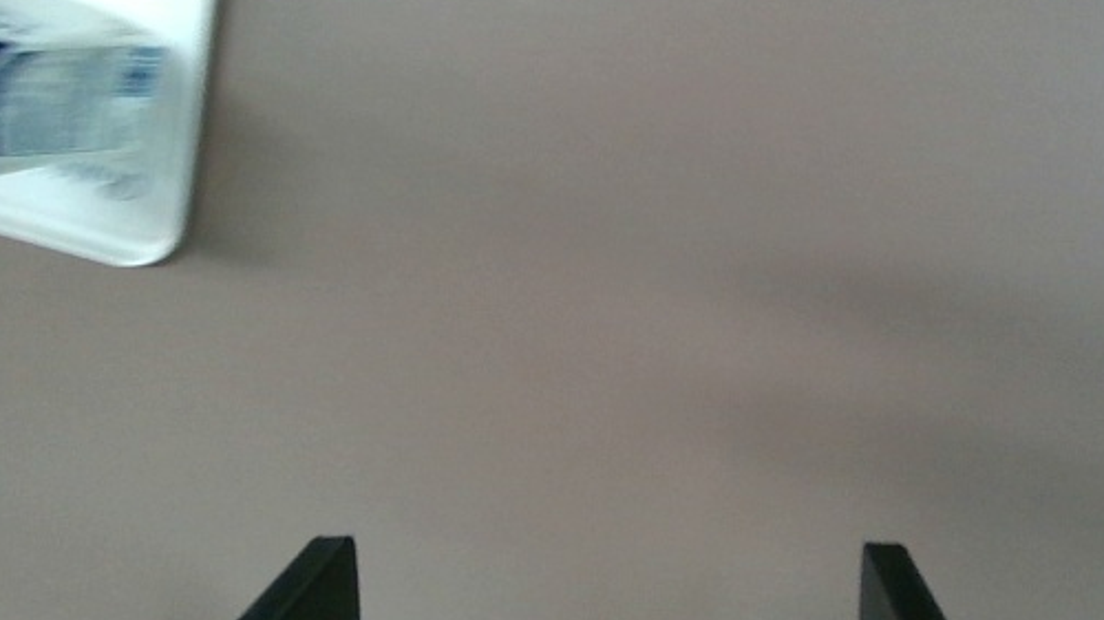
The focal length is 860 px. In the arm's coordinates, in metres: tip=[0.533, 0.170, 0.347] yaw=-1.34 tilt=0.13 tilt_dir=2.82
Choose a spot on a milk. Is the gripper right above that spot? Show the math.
Milk: pixel (51, 102)
Where the gripper would land: (690, 221)
Gap right in the image ~ -0.320 m
Gap up in the image ~ 0.076 m
Image right, in the arm's axes = (cos(yaw), sin(yaw)) = (cos(-1.34), sin(-1.34)) = (0.229, -0.973)
Image up, in the arm's axes = (-sin(yaw), cos(yaw)) = (0.973, 0.229)
Move = gap right * image right + gap up * image up = -0.320 * (0.229, -0.973) + 0.076 * (0.973, 0.229) = (0.001, 0.329) m
Target = tip + move = (0.533, 0.170) + (0.001, 0.329) = (0.534, 0.499) m
Distance to move = sqrt(0.001**2 + 0.329**2) = 0.329 m
Lined up (within 0.02 m)? 0.329 >= 0.02, so no
